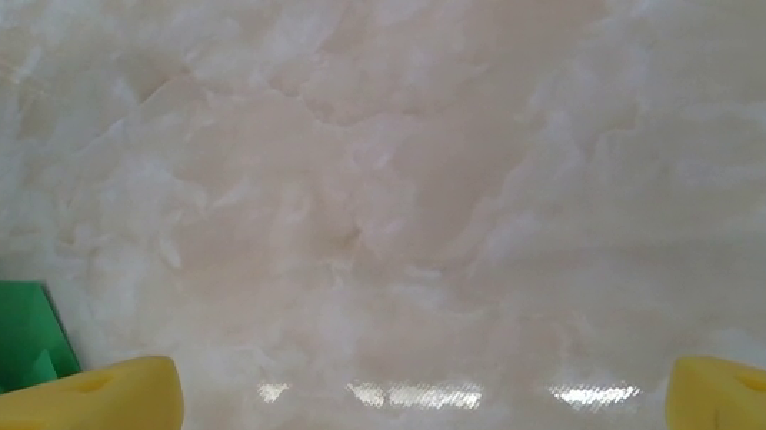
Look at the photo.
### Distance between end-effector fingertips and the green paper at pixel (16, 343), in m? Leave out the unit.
0.241

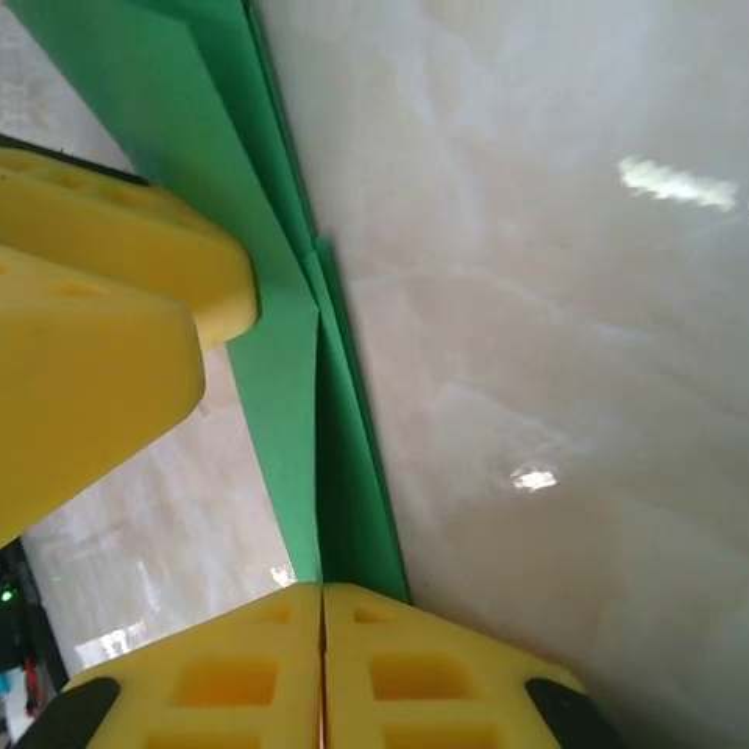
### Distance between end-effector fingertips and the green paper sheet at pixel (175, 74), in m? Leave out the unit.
0.087

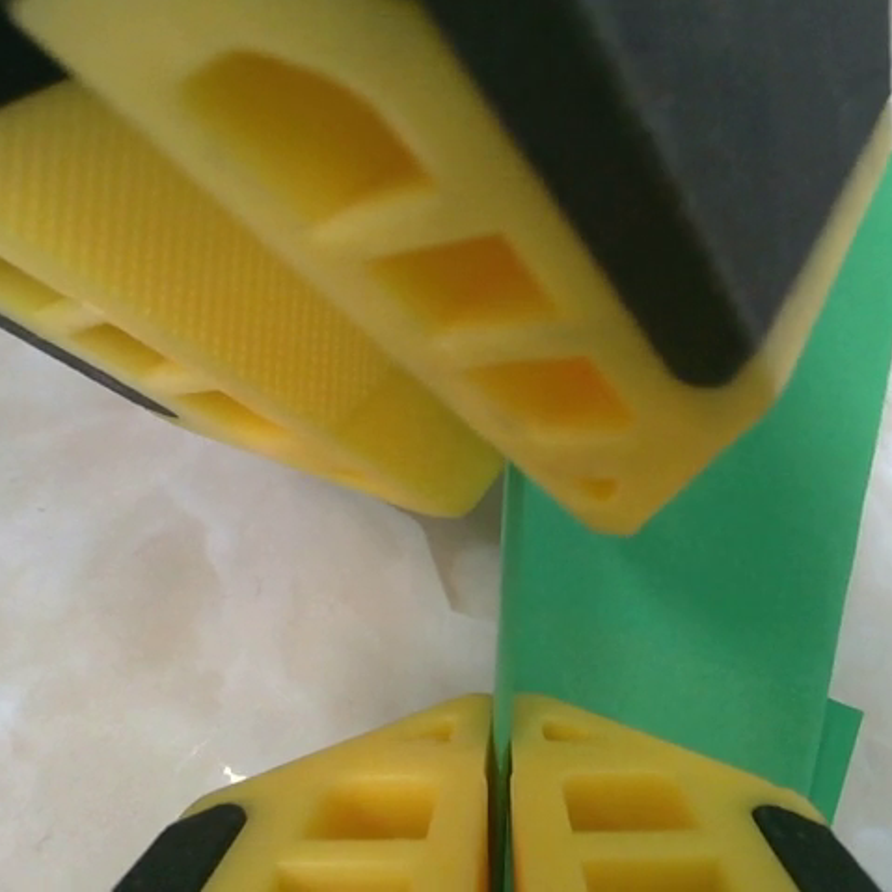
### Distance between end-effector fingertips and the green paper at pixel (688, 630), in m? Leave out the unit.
0.044

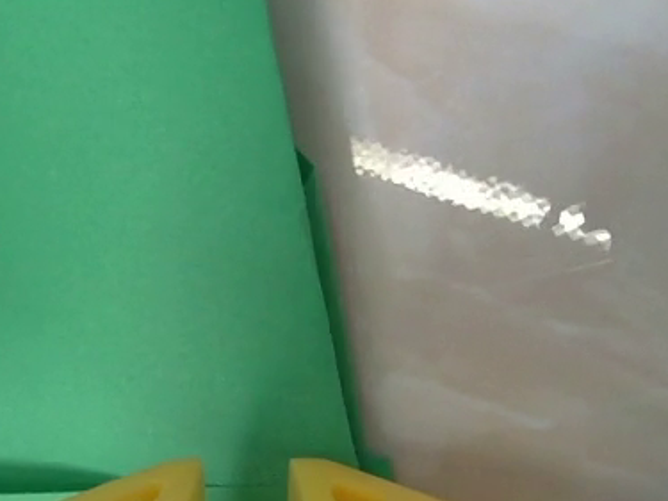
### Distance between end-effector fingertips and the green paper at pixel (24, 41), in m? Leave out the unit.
0.073

